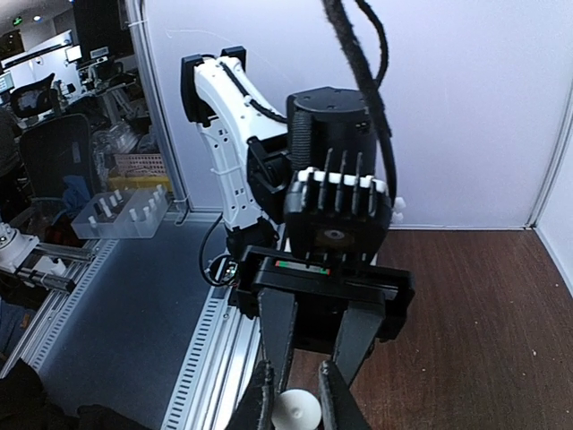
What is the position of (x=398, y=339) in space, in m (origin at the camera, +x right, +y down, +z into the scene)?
(0.192, 0.225, 0.485)

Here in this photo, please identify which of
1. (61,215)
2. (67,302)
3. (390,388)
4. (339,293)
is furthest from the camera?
(61,215)

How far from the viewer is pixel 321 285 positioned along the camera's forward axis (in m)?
0.152

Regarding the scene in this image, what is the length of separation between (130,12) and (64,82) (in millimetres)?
3770

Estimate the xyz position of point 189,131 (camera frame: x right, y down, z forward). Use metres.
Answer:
(-0.245, -0.197, 0.690)

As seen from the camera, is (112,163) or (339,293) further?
(112,163)

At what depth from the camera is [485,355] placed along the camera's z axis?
0.427m

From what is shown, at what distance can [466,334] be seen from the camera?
46.8 cm

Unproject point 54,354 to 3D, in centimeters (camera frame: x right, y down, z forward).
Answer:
(-51.0, 30.4, 46.6)

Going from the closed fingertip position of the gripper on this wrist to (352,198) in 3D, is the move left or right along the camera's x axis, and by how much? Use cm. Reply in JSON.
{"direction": "right", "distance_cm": 1.7}

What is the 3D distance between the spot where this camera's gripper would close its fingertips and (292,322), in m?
0.047

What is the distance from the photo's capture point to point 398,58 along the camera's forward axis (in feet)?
1.752

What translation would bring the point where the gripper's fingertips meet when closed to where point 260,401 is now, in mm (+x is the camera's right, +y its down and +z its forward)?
(-10, -5, -23)

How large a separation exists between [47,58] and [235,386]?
168.79 inches

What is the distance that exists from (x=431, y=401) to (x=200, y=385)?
1.247 ft

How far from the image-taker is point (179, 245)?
730 millimetres

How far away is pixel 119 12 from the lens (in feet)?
1.872

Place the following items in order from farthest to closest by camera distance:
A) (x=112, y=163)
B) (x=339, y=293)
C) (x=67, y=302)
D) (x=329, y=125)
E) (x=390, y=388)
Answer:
1. (x=112, y=163)
2. (x=67, y=302)
3. (x=390, y=388)
4. (x=329, y=125)
5. (x=339, y=293)

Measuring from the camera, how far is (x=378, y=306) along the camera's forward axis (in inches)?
5.67

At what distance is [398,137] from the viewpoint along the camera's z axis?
0.636 metres

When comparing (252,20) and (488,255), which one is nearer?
(252,20)

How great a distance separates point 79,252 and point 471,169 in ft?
3.458

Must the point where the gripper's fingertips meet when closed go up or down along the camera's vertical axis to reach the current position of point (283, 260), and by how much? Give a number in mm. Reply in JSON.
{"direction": "up", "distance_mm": 28}

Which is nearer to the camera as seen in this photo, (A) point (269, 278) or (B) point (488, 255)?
(A) point (269, 278)

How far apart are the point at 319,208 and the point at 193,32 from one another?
62.8 cm

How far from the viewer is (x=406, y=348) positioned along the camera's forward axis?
1.540 feet

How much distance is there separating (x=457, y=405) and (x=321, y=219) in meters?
0.484
